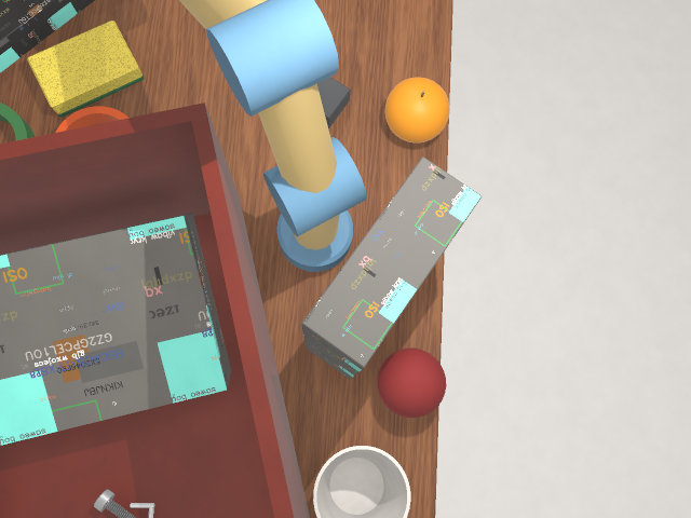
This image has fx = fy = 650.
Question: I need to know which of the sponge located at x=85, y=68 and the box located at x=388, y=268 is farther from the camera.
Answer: For the sponge located at x=85, y=68 versus the box located at x=388, y=268, the deeper object is the sponge.

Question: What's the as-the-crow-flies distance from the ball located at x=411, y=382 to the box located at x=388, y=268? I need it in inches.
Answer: As the crow flies, the ball located at x=411, y=382 to the box located at x=388, y=268 is 6.4 inches.

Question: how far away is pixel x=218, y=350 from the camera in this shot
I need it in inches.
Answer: The image puts pixel x=218, y=350 at a depth of 23.1 inches.

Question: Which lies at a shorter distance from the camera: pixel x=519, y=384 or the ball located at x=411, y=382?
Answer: Of pixel x=519, y=384 and the ball located at x=411, y=382, nearest the camera position is the ball located at x=411, y=382.

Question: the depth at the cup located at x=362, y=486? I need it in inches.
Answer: The camera is separated from the cup located at x=362, y=486 by 24.9 inches.

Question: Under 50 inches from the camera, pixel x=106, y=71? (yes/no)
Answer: yes

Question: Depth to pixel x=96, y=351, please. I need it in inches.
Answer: The distance between the lens and pixel x=96, y=351 is 22.5 inches.

